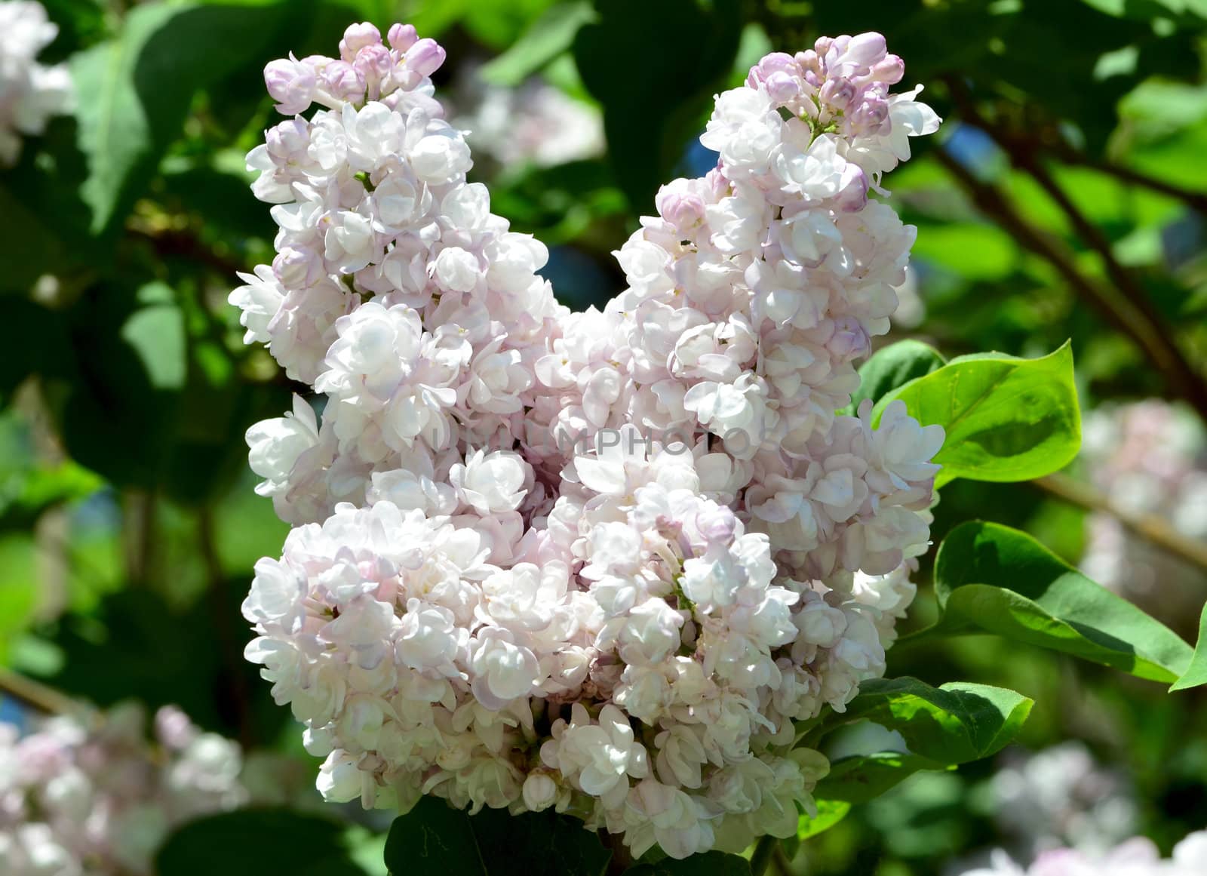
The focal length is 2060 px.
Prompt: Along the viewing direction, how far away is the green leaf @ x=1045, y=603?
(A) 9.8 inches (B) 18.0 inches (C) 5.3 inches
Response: (B) 18.0 inches

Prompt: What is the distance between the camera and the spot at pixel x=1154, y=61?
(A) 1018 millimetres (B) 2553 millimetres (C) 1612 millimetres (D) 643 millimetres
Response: (D) 643 millimetres

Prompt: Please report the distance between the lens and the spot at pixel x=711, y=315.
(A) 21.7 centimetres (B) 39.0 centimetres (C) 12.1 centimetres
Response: (B) 39.0 centimetres

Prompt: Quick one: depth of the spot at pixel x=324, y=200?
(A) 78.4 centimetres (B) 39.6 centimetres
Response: (B) 39.6 centimetres

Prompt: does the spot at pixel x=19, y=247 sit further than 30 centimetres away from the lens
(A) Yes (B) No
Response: (A) Yes

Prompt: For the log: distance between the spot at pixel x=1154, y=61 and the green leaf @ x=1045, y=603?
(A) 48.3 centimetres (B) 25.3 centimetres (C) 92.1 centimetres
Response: (B) 25.3 centimetres

